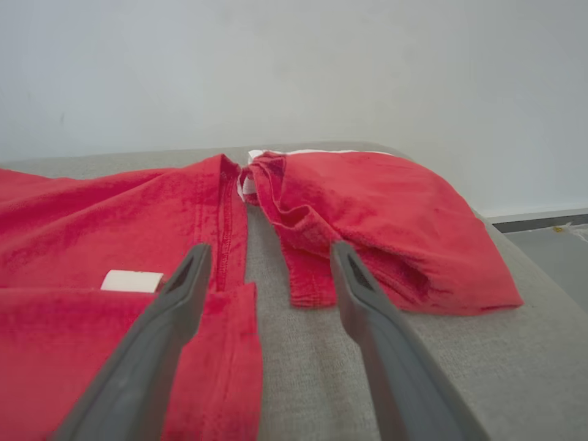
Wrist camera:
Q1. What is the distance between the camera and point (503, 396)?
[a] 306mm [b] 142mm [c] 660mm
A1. [b]

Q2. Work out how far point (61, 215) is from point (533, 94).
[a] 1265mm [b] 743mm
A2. [b]

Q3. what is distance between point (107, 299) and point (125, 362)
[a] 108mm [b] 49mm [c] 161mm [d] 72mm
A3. [a]

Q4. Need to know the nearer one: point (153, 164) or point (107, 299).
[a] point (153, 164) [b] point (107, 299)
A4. [b]

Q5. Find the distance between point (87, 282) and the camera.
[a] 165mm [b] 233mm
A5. [a]

